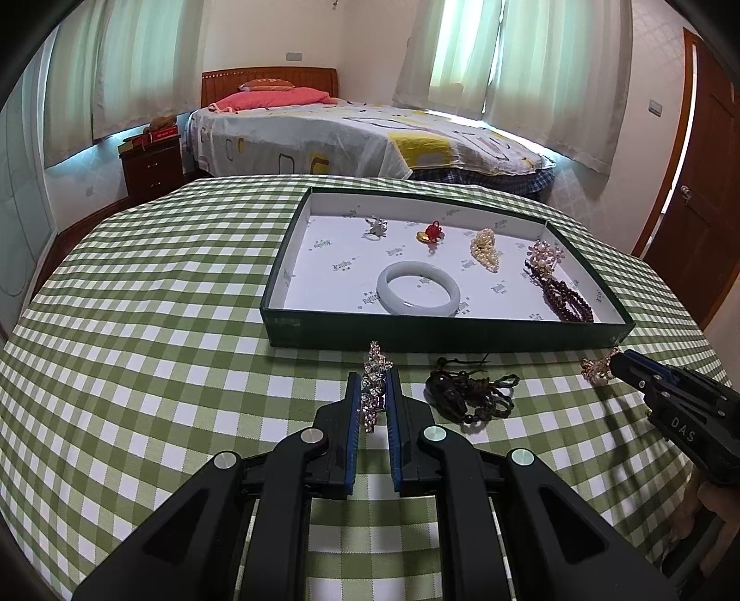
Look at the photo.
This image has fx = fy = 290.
Prompt: Estimate the distance between the camera and the dark corded pendant at (467, 395).
Response: 0.162 m.

Prompt: Estimate the distance between the camera and the surface at (495, 115).
Response: 1.391 m.

Prompt: Estimate the distance between the camera and the surface at (595, 411).
Response: 0.160 m.

Prompt: Estimate the distance between the camera and the surface at (567, 325).
Response: 0.178 m.

Prompt: Estimate the distance between the camera and the surface at (363, 153).
Response: 0.571 m.

